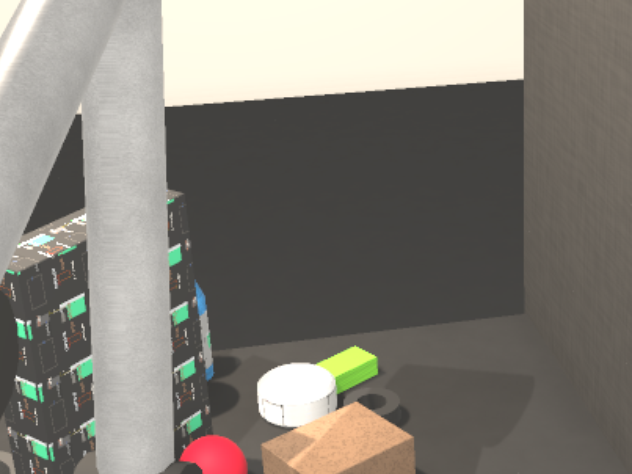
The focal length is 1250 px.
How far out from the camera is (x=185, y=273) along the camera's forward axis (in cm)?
116.6

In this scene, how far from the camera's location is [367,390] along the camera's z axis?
1344mm

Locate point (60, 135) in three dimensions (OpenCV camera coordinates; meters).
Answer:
(-0.135, -0.053, 0.657)

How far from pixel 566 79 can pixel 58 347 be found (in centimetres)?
57.0

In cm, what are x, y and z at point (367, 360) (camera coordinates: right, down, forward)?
(5.8, 13.8, 139.7)

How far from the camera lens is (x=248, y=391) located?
54.94 inches

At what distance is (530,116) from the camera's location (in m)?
1.41

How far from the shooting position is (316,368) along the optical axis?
136.3cm

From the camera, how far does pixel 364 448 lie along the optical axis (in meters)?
1.18

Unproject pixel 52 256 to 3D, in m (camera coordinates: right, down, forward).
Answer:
(-0.219, 0.016, 1.031)

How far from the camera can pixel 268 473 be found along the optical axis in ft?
3.95

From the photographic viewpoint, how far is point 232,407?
136.7cm

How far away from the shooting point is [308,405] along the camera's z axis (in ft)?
4.29

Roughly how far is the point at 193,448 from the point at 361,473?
16.1 centimetres
